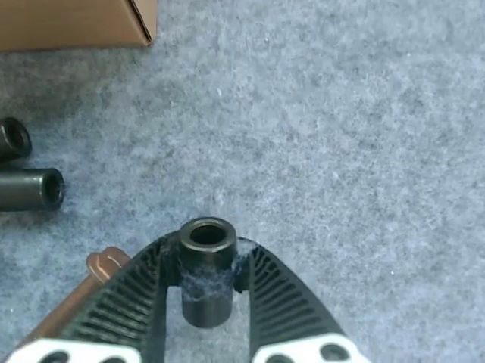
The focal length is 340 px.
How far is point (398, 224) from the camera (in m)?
0.144
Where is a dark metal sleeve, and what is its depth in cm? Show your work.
Pixel: (35, 189)
Opposite edges: (31, 170), (32, 210)
Apparent size = √((32 - 31)² + (210 - 170)²) = 40 px
Physical size ≈ 1.6 cm
Distance from the camera = focal length · physical size / apparent size = 340 · 1.6 / 40 = 13.6 cm
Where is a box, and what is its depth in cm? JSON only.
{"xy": [32, 24], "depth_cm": 14.3}
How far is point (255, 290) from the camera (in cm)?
9.8
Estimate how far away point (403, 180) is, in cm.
14.7
